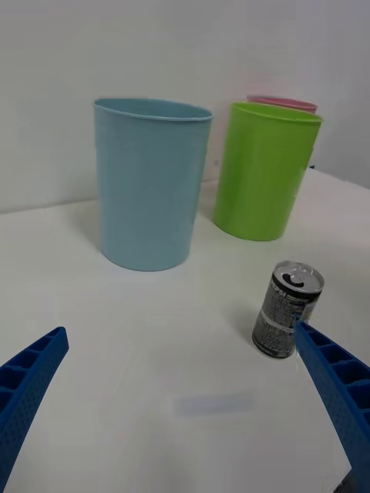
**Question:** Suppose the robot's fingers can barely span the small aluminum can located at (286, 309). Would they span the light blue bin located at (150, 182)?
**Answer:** no

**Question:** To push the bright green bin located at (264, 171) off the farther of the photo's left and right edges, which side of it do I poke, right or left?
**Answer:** right

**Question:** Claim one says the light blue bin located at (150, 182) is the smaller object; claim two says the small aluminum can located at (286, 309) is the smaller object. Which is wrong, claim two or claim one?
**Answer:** claim one

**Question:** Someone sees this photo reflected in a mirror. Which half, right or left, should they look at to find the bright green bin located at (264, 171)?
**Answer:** left

